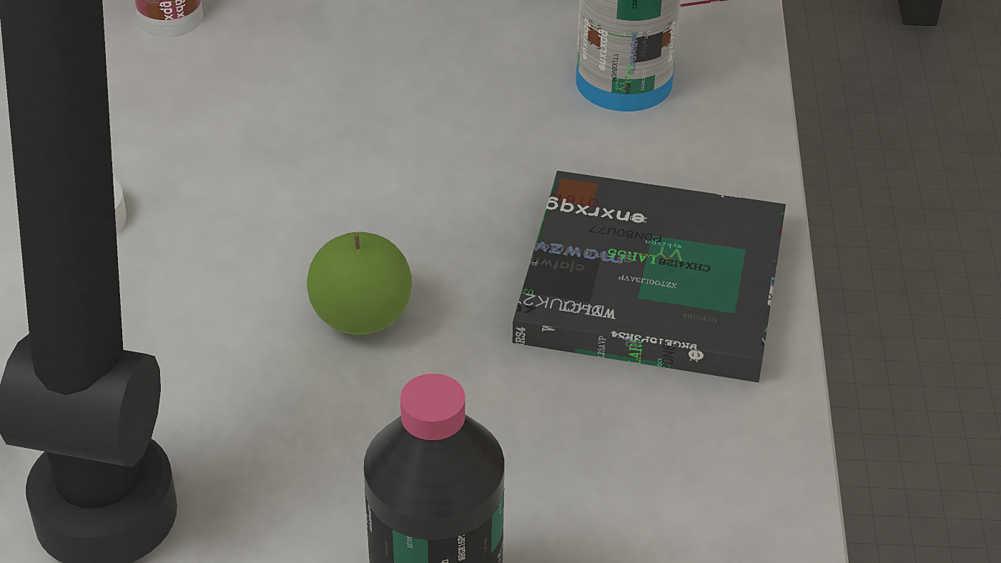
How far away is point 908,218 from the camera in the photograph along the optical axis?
230.7 cm

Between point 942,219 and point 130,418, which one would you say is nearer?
point 130,418

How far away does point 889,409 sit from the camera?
2.070 metres

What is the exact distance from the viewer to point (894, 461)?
6.602 feet

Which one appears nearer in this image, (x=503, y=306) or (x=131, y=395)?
(x=131, y=395)

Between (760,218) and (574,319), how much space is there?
0.489 ft

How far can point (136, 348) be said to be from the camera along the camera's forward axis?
1.068m

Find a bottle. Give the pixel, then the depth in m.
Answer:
(434, 481), 0.838 m

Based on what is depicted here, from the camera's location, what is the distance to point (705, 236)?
3.653 feet

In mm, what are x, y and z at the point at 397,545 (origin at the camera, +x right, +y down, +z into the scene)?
(-49, 126, 862)

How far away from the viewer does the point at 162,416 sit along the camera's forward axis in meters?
1.029

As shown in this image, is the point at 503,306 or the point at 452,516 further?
the point at 503,306

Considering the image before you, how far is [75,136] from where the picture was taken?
0.812 metres

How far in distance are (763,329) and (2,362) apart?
0.447 metres

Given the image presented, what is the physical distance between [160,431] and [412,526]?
0.232 meters

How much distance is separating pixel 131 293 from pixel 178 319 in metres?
0.038

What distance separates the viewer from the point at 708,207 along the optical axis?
113.3 centimetres

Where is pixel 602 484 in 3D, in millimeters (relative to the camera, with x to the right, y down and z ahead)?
(56, 112, 997)
